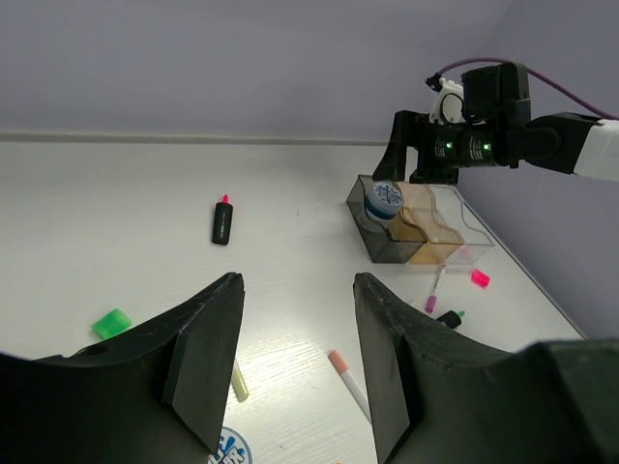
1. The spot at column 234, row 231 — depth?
57.5 centimetres
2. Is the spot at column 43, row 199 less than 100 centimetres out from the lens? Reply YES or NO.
YES
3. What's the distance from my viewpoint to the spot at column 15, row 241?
43.9 centimetres
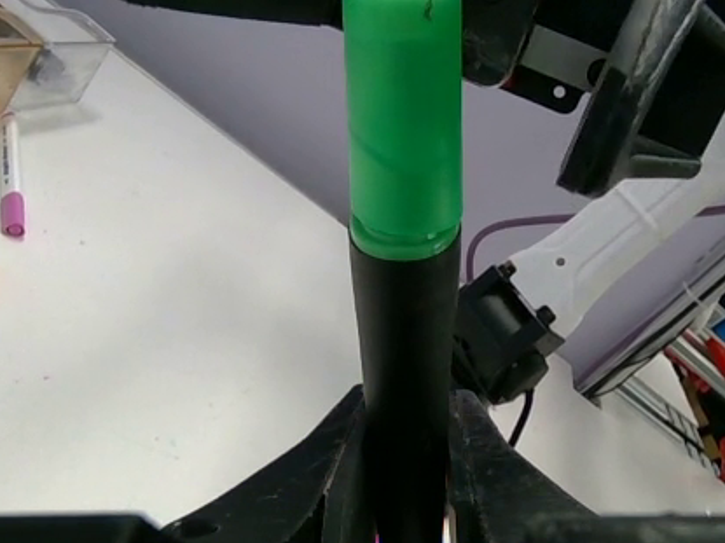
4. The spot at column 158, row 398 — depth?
41.8 centimetres
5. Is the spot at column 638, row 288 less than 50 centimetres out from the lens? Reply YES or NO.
NO
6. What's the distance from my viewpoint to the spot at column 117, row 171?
56.6 centimetres
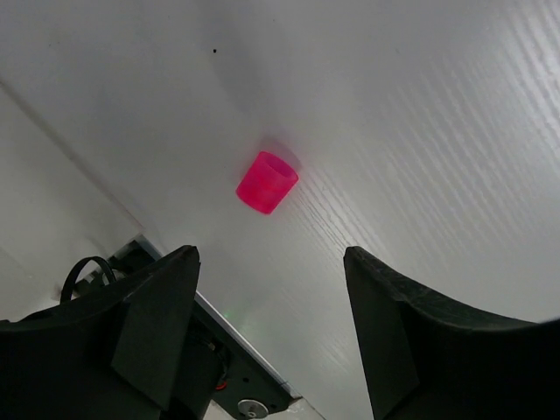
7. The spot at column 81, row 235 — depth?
26.4 centimetres
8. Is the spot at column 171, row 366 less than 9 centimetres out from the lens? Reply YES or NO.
NO
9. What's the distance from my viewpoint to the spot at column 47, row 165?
23.7 centimetres
